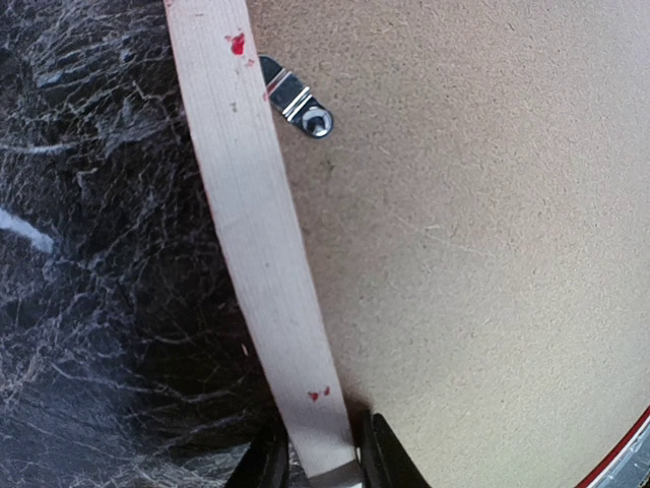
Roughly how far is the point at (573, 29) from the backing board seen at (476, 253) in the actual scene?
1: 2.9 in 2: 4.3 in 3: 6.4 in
2
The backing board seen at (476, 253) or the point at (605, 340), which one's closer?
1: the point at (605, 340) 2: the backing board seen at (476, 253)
2
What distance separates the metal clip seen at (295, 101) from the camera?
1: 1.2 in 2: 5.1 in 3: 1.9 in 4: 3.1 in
4
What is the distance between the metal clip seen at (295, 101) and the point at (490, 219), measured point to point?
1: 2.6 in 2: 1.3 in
1
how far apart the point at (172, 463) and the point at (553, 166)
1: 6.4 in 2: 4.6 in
1
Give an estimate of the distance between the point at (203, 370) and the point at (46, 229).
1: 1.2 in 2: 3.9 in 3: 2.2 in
3
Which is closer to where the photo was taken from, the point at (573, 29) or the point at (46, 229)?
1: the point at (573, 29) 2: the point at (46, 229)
2
